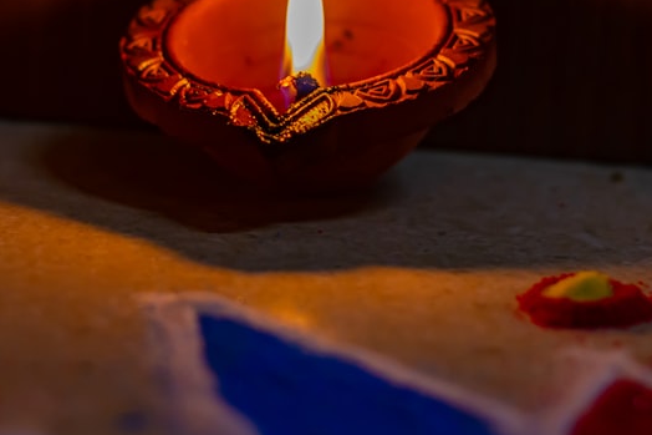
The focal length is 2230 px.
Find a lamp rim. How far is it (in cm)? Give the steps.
Location: (330, 99)
Edge pixels: (125, 69), (490, 39)
Size in pixels = sqrt((490 - 125)^2 + (69 - 39)^2) = 366 px
Physical size ≈ 7.9 cm
Depth = focal length * physical size / size in pixels = 2230 * 7.9 / 366 = 48.1 cm
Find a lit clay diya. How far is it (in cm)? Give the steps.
Location: (286, 109)
Edge pixels: (126, 82), (495, 52)
Size in pixels = sqrt((495 - 126)^2 + (82 - 52)^2) = 370 px
Physical size ≈ 8.1 cm
Depth = focal length * physical size / size in pixels = 2230 * 8.1 / 370 = 48.8 cm
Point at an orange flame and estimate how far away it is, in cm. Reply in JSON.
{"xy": [305, 21], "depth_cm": 48.4}
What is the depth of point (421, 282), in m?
0.439
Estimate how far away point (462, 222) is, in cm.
47.5
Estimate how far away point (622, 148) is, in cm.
52.3
